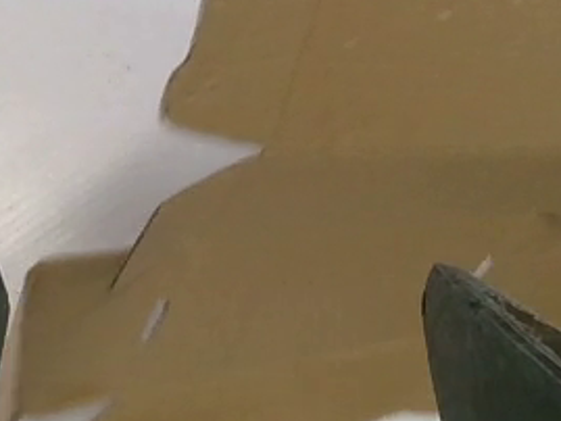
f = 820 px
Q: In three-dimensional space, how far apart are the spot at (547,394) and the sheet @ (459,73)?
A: 0.187 meters
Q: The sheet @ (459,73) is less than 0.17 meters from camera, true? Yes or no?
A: no
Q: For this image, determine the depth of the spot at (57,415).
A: 0.331 meters
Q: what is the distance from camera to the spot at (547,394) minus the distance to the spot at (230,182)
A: -0.173 meters
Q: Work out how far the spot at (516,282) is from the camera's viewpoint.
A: 0.415 meters
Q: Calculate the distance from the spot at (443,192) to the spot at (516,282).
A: 0.116 meters
